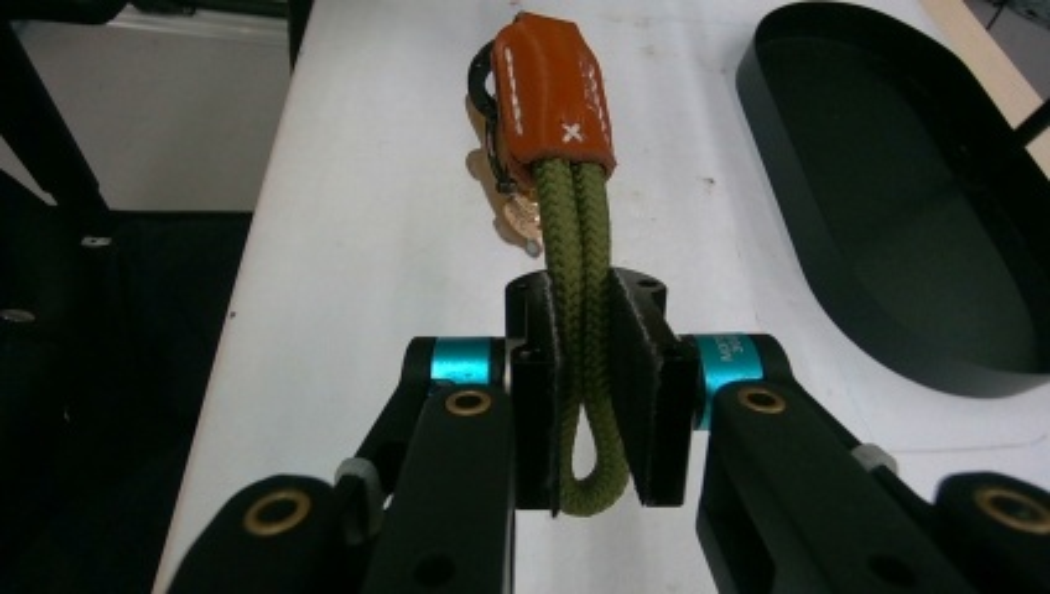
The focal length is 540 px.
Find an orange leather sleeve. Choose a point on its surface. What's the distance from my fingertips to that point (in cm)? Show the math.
Where the fingertips would meet: at (567, 327), depth ≈ 11.2 cm
Orange leather sleeve: at (551, 95), depth ≈ 8.5 cm
Forward = object depth − fingertip depth = 8.5 − 11.2 = -2.7 cm
Right of the fingertips ≈ -0.5 cm
Down from the fingertips ≈ -3.8 cm
Straight-line distance = √(forward² + right² + down²) = √((-2.7)² + (-0.5)² + (-3.8)²) = 4.7 cm
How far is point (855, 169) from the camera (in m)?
0.347
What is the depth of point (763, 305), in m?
0.285
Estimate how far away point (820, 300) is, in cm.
28.9
